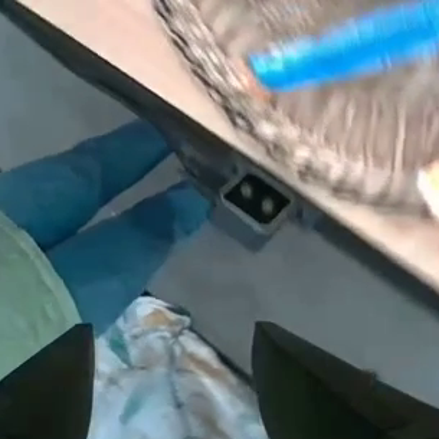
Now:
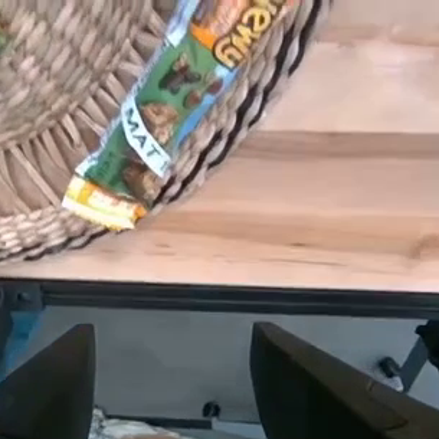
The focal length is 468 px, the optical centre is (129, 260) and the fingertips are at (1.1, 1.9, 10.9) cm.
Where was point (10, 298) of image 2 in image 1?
[294, 210]
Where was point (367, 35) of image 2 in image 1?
out of view
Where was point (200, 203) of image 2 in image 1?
out of view
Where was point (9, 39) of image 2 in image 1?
out of view
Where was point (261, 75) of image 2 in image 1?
out of view
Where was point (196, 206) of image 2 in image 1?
out of view
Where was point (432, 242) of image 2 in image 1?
out of view
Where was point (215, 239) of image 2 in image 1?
out of view
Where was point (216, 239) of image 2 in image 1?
out of view
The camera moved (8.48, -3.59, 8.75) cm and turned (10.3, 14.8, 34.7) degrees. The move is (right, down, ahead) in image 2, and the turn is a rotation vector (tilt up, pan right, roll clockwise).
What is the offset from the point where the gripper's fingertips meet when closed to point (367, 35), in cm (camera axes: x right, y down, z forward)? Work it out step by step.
Match in image 1: out of view, so can't triangulate
Depth ~ 18.6 cm
Right of the camera ~ 9.6 cm
Down from the camera ~ -9.1 cm
From the fingertips = (right, down, depth) - fingertips = (9.6, -9.1, 18.6) - (1.1, 1.9, 10.9) = (8.5, -11.0, 7.7) cm
If I closed now, would that point be between the fingertips? no
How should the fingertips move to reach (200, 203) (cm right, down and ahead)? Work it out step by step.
Match in image 1: out of view, so can't triangulate
Depth ~ 24.5 cm
Right of the camera = (x - centre x) * depth / focal length = (200 - 129) * 24.5 / 468 = 3.7 cm
Down from the camera = (y - centre y) * depth / focal length = (203 - 260) * 24.5 / 468 = -3.0 cm
From the fingertips = (right, down, depth) - fingertips = (3.7, -3.0, 24.5) - (1.1, 1.9, 10.9) = (2.6, -4.9, 13.6) cm
If I closed now, would that point be between the fingertips? no
